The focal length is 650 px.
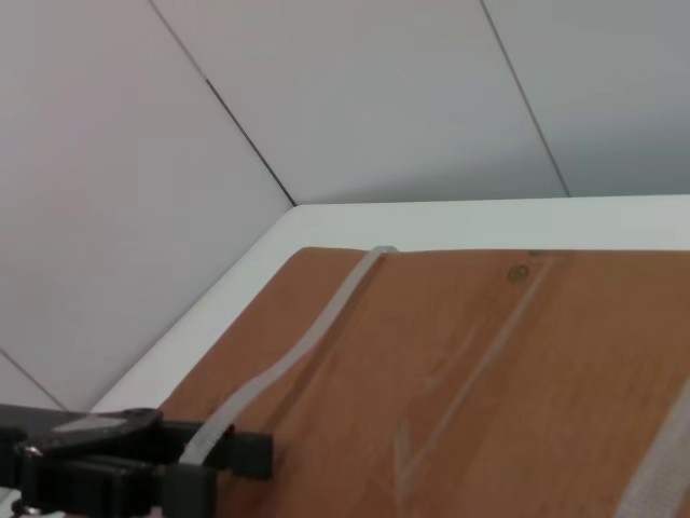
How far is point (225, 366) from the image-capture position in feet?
1.301

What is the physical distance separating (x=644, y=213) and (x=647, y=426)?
324mm

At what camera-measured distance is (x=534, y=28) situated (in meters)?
0.562

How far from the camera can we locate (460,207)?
2.176ft

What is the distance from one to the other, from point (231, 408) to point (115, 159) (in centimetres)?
52.4

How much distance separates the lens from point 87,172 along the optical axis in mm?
767

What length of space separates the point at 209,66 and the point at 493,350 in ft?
2.232

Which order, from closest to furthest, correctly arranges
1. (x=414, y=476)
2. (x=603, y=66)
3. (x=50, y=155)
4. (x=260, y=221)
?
1. (x=414, y=476)
2. (x=603, y=66)
3. (x=50, y=155)
4. (x=260, y=221)

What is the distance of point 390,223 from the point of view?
28.35 inches

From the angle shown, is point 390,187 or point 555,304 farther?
point 390,187

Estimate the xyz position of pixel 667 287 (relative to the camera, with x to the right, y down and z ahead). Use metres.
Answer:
(0.122, 0.010, 0.255)

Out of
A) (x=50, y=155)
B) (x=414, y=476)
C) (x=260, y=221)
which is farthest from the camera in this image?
(x=260, y=221)

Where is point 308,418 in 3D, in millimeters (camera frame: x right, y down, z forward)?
(-21, 76, 315)

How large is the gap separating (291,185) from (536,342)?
69.0 cm

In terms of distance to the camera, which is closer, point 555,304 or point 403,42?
point 555,304

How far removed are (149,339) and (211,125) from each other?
29.3 cm

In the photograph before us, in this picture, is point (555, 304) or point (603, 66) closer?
point (555, 304)

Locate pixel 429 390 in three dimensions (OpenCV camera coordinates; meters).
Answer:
(0.034, 0.056, 0.284)

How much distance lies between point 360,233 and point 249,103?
0.252 meters

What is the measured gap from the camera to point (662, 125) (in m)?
0.553

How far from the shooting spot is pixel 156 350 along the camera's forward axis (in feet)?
2.614

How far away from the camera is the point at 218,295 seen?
2.719ft

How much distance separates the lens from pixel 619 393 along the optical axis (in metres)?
0.231
